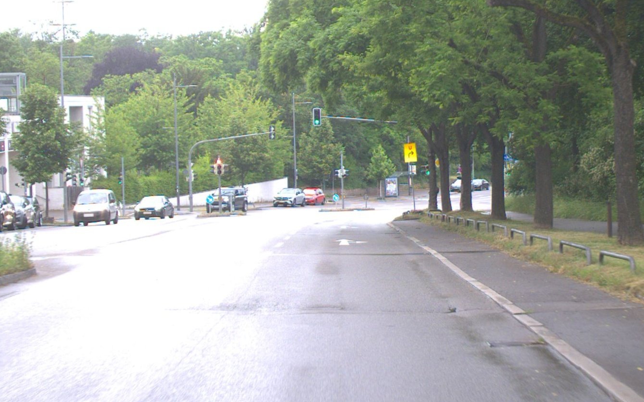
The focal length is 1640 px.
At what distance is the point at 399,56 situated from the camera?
1444 inches

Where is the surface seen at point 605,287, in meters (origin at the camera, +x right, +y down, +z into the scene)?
(3.65, 1.11, 21.09)

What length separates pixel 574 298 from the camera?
19.6 metres

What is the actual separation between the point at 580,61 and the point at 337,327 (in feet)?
71.6

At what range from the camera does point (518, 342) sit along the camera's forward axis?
49.8 feet

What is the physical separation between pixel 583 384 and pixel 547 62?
2690 centimetres

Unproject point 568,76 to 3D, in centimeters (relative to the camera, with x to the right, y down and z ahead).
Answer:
(560, -280, 3718)

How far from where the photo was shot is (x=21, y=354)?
14.1m

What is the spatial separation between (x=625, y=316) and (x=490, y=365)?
13.6ft

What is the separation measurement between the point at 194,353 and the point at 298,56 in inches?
1235

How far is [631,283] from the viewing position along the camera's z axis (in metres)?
19.6

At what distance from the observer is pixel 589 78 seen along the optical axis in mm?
40145

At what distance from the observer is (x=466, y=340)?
15762mm

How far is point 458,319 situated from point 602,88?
2066cm

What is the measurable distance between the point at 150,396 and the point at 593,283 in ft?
39.8

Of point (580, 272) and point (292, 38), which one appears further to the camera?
point (292, 38)

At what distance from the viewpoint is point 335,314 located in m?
18.5

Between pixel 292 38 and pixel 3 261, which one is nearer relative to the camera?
pixel 3 261

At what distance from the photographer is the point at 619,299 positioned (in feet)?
63.9

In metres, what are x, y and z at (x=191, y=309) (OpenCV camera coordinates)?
(-1.51, 1.25, 19.14)
